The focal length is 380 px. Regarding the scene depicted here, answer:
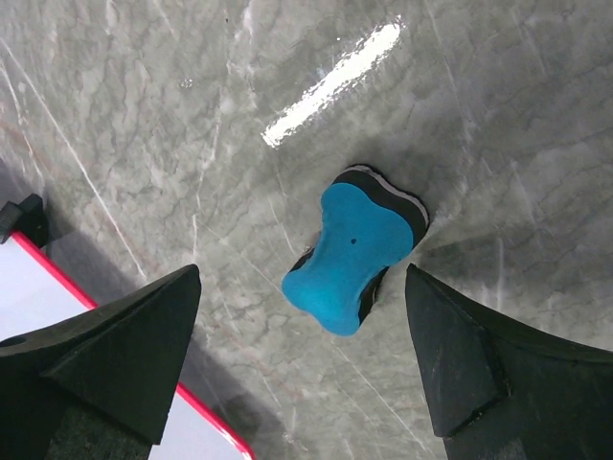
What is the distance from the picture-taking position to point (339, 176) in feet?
0.441

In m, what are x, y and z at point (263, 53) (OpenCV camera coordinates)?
(-0.018, -0.064, 0.137)

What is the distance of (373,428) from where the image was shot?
23.2 centimetres

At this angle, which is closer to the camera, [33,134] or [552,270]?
[552,270]

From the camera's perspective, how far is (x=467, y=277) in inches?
5.72

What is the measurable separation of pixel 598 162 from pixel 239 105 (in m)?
0.125

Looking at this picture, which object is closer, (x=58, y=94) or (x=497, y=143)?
(x=497, y=143)

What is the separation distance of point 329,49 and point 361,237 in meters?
0.065

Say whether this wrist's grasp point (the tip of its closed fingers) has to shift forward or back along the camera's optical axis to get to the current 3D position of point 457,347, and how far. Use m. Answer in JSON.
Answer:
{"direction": "back", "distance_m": 0.056}

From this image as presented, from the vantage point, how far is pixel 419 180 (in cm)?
13.4

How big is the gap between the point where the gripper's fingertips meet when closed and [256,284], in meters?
0.070

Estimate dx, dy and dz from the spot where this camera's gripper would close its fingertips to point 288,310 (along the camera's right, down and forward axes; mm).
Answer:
(-9, 28, 61)

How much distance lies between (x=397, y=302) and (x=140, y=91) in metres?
0.155

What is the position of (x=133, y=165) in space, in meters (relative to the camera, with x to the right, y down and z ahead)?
(-0.101, -0.035, 0.210)

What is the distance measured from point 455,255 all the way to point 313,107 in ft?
0.253

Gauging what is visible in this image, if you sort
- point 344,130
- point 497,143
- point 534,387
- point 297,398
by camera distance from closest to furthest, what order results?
point 534,387, point 497,143, point 344,130, point 297,398

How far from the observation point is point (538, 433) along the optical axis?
0.207ft

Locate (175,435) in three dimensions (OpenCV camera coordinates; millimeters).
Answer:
(-104, 156, 281)

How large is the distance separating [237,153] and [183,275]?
0.207ft

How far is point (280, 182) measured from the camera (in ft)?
0.542

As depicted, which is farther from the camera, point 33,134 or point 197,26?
point 33,134

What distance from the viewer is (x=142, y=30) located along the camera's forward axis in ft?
0.519

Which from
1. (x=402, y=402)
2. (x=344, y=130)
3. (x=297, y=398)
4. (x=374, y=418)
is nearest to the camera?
(x=344, y=130)

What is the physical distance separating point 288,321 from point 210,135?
4.34 inches

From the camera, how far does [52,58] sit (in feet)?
0.644

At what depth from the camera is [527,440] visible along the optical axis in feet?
0.218

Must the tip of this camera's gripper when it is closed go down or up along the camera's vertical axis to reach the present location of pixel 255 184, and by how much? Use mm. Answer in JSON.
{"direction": "up", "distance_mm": 38}
